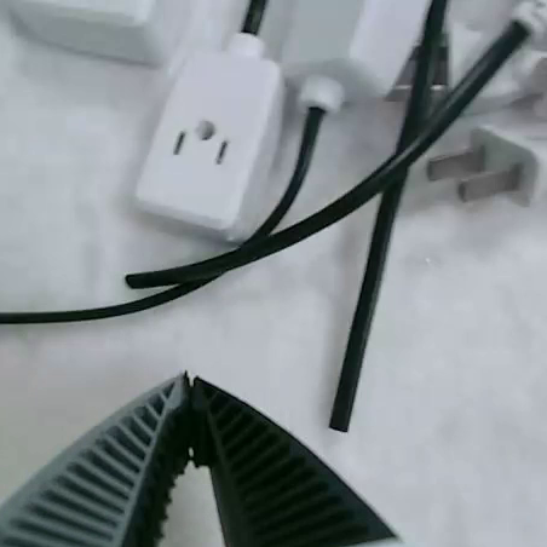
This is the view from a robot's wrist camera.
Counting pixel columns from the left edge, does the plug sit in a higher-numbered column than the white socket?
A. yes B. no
A. yes

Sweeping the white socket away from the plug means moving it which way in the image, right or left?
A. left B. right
A. left

